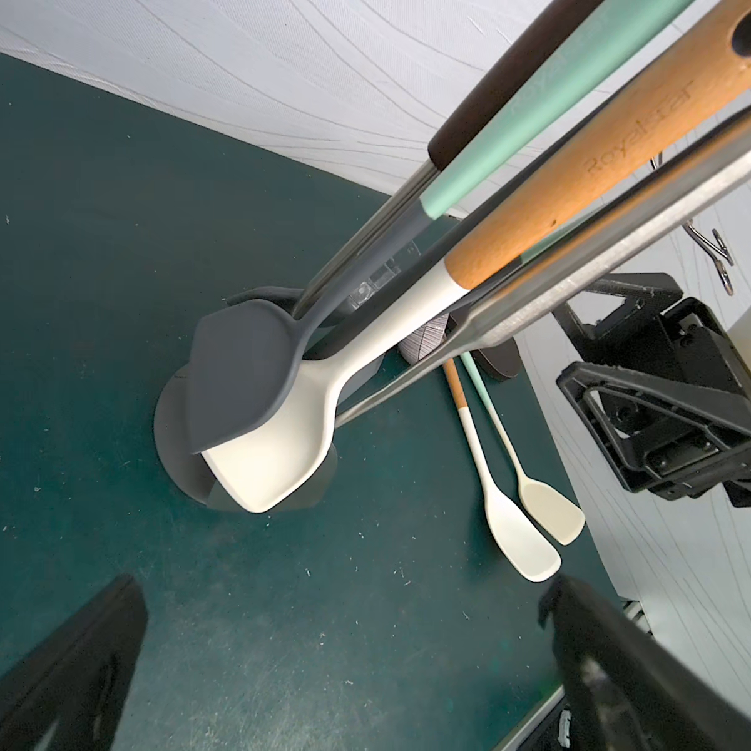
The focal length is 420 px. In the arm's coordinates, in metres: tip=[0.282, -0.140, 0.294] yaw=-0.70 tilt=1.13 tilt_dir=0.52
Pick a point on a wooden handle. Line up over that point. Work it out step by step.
Wooden handle: pixel (698, 76)
Going straight down, the gripper lands at: (113, 625)
Offset right in the image ≈ 0.047 m
Offset up in the image ≈ 0.110 m
Image right, in the arm's axes = (cos(yaw), sin(yaw)) = (cos(-0.70), sin(-0.70)) = (0.765, -0.644)
Image up, in the arm's axes = (-sin(yaw), cos(yaw)) = (0.644, 0.765)
Move = offset right × image right + offset up × image up = 0.047 × (0.765, -0.644) + 0.110 × (0.644, 0.765) = (0.107, 0.054) m
Target = tip + move = (0.282, -0.140) + (0.107, 0.054) = (0.389, -0.086) m
Length of the move = √(0.107² + 0.054²) = 0.120 m
Lined up before moving (within 0.02 m)? 0.120 ≥ 0.02, so no
